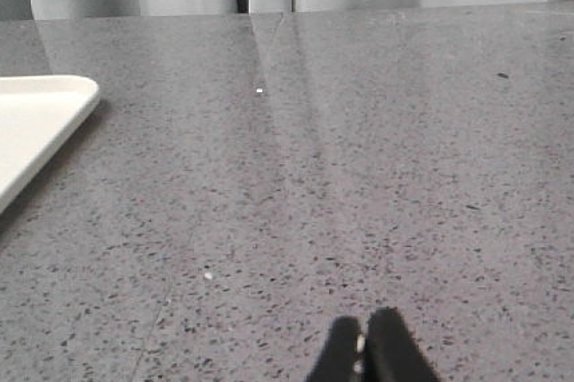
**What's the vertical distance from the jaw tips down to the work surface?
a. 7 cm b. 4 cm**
a.

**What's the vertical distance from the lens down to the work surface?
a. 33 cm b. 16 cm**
b.

